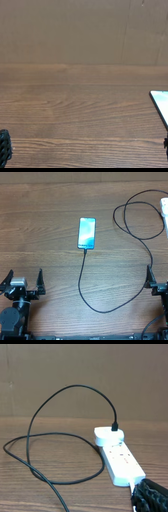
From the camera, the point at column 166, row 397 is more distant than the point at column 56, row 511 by 359 mm.
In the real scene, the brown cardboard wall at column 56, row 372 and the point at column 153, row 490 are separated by 536 mm, point to point.
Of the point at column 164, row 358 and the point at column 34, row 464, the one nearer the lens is the point at column 34, row 464.
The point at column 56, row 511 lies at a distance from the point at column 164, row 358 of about 554 mm.
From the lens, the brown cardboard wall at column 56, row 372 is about 564 mm away.
